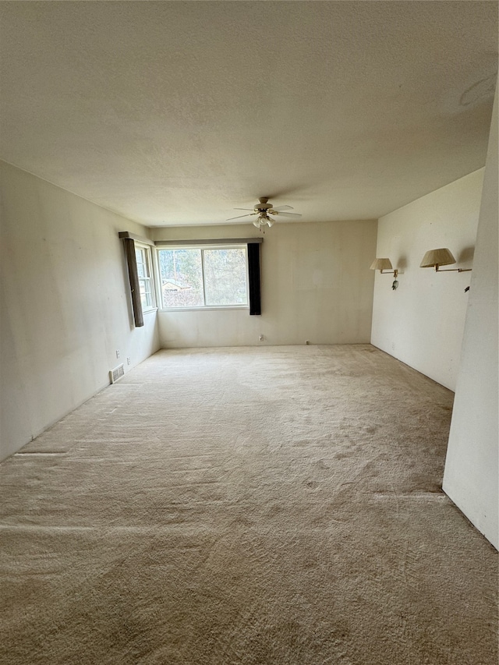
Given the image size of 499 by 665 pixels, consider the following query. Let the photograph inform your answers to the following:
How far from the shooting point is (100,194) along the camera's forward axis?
299cm

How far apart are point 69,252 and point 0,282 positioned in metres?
0.93

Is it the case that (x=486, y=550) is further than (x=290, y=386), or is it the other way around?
(x=290, y=386)

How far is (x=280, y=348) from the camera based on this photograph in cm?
505

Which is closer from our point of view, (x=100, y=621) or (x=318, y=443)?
(x=100, y=621)

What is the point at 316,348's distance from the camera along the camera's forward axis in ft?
16.3

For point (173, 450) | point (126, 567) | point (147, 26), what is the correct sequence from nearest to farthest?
point (147, 26) < point (126, 567) < point (173, 450)

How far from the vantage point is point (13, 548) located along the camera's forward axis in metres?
1.35

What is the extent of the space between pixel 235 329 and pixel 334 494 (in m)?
3.91

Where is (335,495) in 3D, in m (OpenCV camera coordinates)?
(0.55, 1.03, 1.63)

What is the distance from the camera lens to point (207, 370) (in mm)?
3996

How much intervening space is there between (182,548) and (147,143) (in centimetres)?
260

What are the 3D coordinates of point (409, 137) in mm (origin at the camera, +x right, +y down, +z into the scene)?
(1177, -1431, 1886)

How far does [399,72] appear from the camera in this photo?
4.19 feet

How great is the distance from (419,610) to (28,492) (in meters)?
2.28

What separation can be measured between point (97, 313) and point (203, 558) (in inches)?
119

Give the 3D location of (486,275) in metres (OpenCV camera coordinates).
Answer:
(1.21, -0.29, 1.31)

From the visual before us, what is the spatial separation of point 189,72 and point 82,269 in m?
2.50

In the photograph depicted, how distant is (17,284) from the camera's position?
218 cm

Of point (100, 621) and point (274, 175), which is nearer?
point (100, 621)

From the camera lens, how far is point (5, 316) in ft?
6.75

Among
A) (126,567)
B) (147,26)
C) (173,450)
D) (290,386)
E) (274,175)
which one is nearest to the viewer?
(147,26)

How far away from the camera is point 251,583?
117 cm
